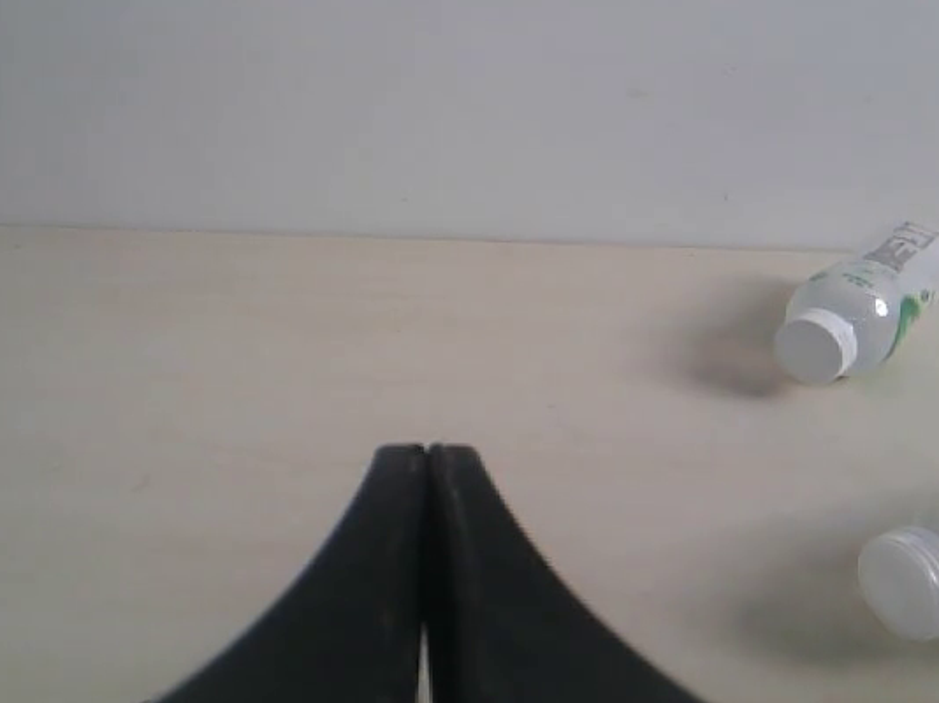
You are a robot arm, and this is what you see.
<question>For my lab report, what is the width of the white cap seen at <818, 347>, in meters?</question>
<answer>0.043 metres</answer>
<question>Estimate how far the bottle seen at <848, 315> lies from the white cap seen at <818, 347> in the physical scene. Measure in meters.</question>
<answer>0.028 metres</answer>
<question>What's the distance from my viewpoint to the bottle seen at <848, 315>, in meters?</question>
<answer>0.497 metres</answer>
